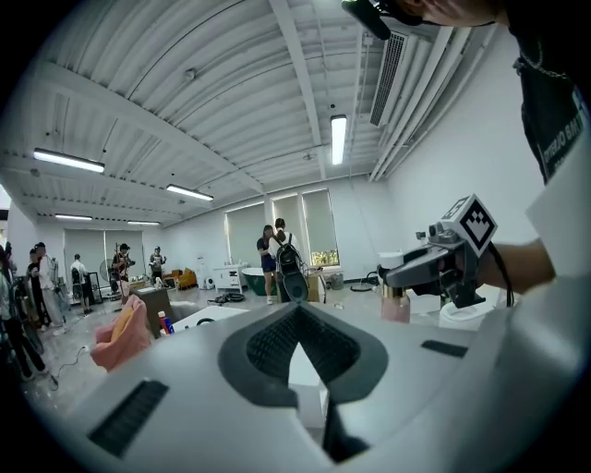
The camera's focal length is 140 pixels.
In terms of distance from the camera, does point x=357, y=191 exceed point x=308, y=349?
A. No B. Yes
B

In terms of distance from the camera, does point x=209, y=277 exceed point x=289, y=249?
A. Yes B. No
A

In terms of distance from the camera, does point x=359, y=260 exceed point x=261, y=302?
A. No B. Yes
B

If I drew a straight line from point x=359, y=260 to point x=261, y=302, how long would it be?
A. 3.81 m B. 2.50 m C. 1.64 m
B

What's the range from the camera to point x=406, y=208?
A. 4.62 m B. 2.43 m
B

